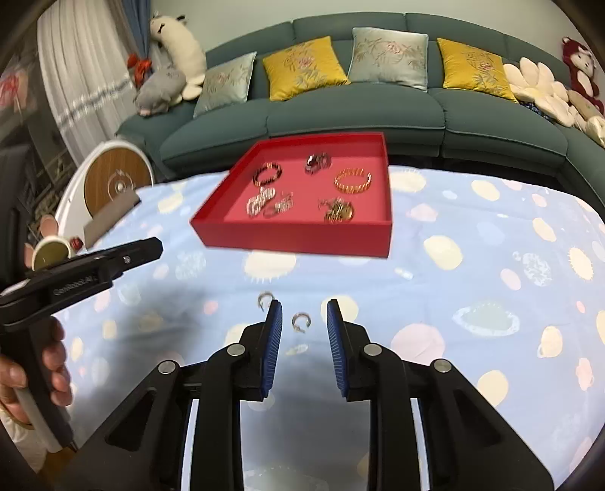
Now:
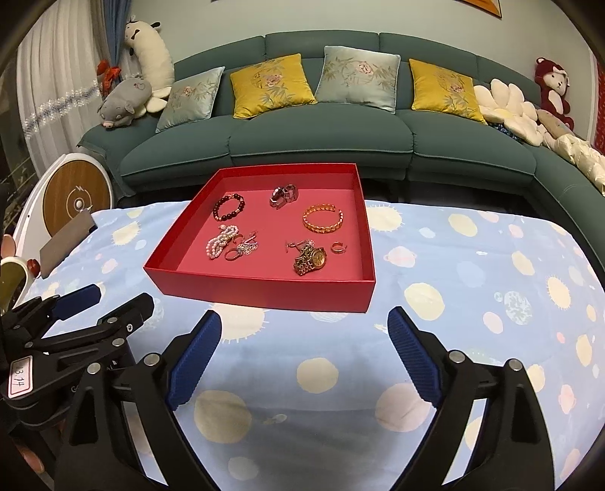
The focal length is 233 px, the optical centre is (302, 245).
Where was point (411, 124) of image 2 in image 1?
[442, 102]
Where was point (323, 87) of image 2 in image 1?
[354, 68]
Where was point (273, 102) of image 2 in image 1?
[308, 84]
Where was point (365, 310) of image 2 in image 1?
[386, 255]
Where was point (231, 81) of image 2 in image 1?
[264, 65]
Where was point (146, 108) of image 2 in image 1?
[182, 96]
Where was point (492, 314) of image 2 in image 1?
[510, 271]
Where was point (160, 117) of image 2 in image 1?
[197, 103]
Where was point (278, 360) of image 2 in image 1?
[305, 297]
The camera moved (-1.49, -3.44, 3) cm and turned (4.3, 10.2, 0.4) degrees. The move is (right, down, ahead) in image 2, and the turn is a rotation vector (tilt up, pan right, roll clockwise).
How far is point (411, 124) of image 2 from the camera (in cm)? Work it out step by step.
Same point in image 1: (442, 102)
Lens distortion: too large to triangulate
Estimated depth ≈ 77.4 cm
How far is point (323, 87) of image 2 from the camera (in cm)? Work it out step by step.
Same point in image 1: (354, 68)
Lens distortion: too large to triangulate
Estimated depth ≈ 101.1 cm
